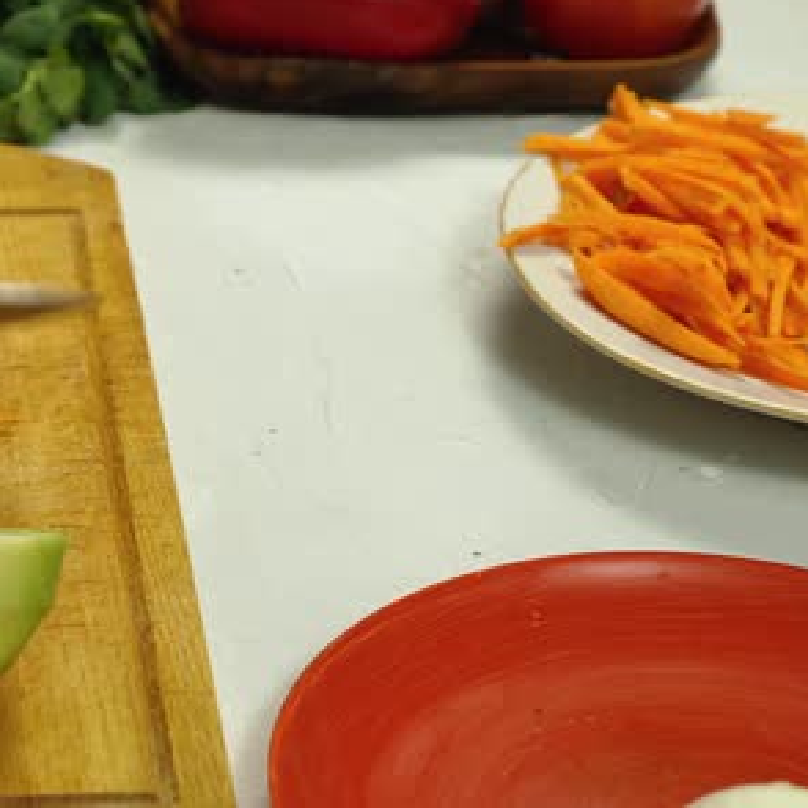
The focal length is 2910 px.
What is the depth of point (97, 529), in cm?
85.0
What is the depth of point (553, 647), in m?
0.787
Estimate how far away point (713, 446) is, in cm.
91.9
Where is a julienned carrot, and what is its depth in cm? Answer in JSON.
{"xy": [649, 317], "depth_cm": 89.4}
